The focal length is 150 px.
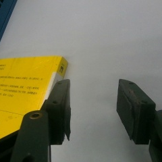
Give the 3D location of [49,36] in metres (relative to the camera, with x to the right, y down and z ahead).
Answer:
(-0.046, -0.066, 0.215)

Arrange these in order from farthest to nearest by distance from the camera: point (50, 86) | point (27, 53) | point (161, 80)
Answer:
1. point (27, 53)
2. point (50, 86)
3. point (161, 80)

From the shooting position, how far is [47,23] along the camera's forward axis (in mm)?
233

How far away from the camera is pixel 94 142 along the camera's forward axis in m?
0.121

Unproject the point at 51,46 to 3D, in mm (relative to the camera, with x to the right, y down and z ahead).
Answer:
(-40, -48, 202)

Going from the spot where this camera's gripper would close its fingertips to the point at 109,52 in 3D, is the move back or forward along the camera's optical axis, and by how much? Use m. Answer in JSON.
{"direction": "forward", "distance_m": 0.040}

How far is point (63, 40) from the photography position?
0.195 m

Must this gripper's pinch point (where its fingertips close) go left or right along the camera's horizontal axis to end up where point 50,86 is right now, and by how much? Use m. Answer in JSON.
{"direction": "left", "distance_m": 0.040}

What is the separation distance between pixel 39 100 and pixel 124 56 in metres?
0.094

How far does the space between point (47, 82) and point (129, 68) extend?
0.268ft

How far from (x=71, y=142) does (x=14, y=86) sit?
0.306 ft

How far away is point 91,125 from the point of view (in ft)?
0.419

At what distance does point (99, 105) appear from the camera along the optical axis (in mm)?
132

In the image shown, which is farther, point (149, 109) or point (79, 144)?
point (79, 144)

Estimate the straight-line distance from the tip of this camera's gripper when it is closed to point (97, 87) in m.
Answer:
0.030

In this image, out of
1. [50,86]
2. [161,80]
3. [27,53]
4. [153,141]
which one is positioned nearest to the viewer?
[153,141]

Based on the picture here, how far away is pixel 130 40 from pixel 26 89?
0.121 m

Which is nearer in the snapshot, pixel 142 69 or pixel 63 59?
pixel 142 69

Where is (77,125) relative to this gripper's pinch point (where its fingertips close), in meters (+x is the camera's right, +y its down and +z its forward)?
(-0.012, 0.032, 0.022)

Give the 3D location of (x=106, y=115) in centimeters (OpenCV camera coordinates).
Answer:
(2.2, 2.9, 12.6)

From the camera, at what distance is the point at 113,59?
147 mm

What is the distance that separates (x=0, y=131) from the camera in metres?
0.149

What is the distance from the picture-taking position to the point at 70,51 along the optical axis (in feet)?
0.593

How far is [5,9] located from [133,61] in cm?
30.3

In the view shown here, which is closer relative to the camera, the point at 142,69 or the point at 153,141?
the point at 153,141

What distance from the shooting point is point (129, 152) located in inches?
4.18

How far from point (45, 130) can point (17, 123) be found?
99 mm
